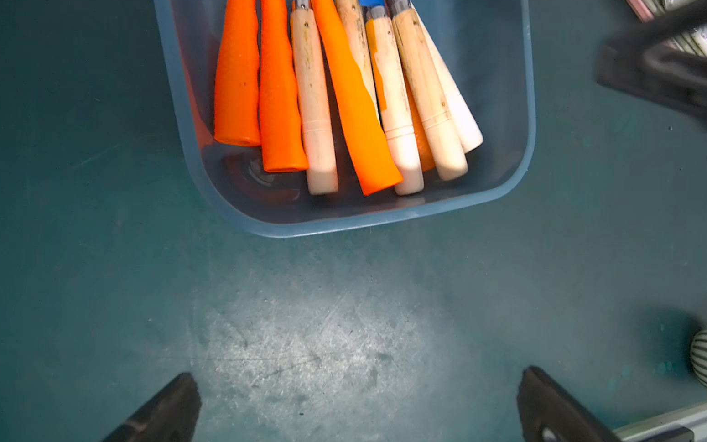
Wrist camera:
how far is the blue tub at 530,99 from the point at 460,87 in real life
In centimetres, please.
approx. 7.0 cm
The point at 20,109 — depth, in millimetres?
approx. 190 mm
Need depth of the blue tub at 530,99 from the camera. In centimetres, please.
approx. 23.7 cm
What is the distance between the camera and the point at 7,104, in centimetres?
approx. 18.8 cm
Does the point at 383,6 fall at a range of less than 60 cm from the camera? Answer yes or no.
yes
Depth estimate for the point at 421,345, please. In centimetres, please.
approx. 29.7 cm
